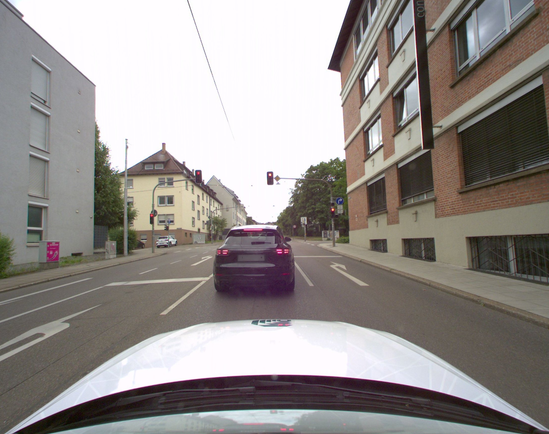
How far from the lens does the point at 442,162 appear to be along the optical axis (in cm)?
932

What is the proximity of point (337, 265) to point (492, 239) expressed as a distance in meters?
4.87

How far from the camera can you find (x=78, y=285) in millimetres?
7547

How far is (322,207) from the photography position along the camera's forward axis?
133ft

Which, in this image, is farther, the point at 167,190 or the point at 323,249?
the point at 167,190

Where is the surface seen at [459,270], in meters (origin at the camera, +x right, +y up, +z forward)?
(5.72, -1.66, 7.65)

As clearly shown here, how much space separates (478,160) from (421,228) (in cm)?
343

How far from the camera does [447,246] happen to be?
8987 millimetres

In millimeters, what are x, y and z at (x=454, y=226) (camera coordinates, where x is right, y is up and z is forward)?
(6254, -326, 8641)

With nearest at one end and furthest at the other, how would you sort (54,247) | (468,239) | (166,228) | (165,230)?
(468,239)
(54,247)
(166,228)
(165,230)

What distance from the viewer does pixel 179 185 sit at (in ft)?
124

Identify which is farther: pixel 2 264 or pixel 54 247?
pixel 54 247

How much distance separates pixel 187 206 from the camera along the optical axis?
131 feet

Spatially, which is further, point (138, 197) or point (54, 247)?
point (138, 197)

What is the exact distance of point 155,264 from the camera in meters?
12.2

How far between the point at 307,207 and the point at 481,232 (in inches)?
1439

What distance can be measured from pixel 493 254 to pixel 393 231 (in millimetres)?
5452

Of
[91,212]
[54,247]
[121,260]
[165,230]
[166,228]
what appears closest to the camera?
[54,247]

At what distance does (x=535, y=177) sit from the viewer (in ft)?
20.0

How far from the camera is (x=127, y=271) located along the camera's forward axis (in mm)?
10274

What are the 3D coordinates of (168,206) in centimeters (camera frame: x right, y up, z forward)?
(-1652, 156, 3732)

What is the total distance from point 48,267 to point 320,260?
12.6 metres

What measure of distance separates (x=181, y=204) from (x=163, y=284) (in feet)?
107
